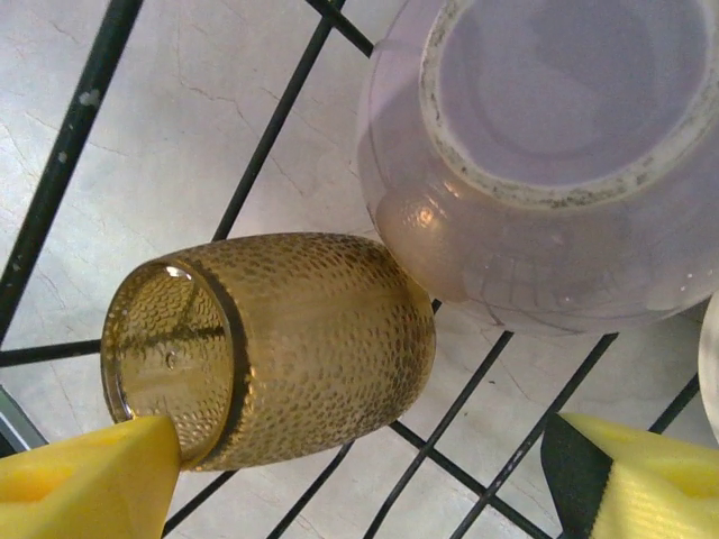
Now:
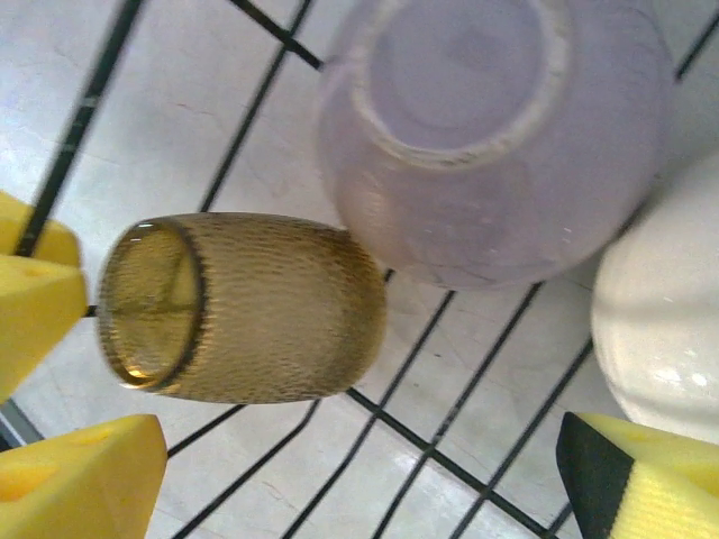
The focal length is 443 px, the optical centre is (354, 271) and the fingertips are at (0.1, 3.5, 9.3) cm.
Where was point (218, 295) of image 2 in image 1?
[256, 346]
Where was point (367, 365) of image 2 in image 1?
[415, 396]
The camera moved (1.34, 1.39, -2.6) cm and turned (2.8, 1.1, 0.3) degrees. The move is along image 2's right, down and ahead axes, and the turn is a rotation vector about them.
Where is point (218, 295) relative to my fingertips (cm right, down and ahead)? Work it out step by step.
In image 1: (256, 346)
Lens distortion: small
With the camera's turn undone = (256, 346) rotated by (-2.8, -1.1, -0.3) degrees = (247, 369)
Disparity in y = 369 - 295 = 74 px
Pixels from centre = 369 - 271 = 98 px
Depth = (focal length × move down - pixels from centre × move ahead) / disparity = (443 × 1.39 - 98 × (-2.6)) / 74 = (615.77 - (-254.8)) / 74 = 870.57 / 74 = 11.8 cm
Right of the camera = (x - centre x) × depth / focal length = (218 - 354) × 11.8 / 443 = -3.6 cm
Down from the camera = (y - centre y) × depth / focal length = (295 - 271) × 11.8 / 443 = 0.6 cm
From the fingertips = (right, down, depth) - fingertips = (-3.6, 0.6, 11.8) - (0.1, 3.5, 9.3) = (-3.7, -2.9, 2.5) cm
Between the fingers? no
